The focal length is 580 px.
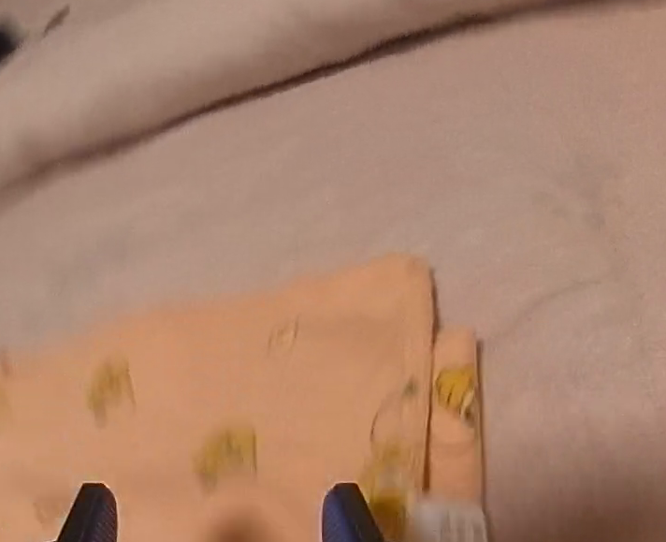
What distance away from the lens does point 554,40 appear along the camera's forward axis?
11.38 inches

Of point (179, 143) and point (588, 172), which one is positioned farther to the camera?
point (179, 143)

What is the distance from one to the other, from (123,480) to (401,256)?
136 millimetres

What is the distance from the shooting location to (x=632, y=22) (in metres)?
0.277

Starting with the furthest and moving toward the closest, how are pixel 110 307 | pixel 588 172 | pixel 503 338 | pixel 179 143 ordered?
pixel 179 143 → pixel 110 307 → pixel 588 172 → pixel 503 338

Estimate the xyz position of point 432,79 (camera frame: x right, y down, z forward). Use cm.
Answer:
(5.7, -10.5, 30.3)

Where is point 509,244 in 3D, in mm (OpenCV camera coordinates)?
(67, -11, 213)

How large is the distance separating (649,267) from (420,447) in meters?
0.104

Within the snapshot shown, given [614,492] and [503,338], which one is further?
[503,338]

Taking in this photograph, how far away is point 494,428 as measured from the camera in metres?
0.167

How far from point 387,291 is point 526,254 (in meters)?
0.054

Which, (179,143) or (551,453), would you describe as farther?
(179,143)

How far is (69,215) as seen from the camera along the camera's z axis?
0.366m

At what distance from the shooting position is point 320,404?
0.187 m

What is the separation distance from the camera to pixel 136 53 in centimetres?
34.9

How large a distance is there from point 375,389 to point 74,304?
0.192m

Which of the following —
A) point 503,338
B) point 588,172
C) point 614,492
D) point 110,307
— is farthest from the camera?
point 110,307

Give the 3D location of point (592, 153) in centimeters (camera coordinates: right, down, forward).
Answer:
(11.2, -5.2, 22.7)

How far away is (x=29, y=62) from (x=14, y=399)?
1.055 ft

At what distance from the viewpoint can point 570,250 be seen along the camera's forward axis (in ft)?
0.656

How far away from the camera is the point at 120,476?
19.8 centimetres

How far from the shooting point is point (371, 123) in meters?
0.296

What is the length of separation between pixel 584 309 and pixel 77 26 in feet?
1.634
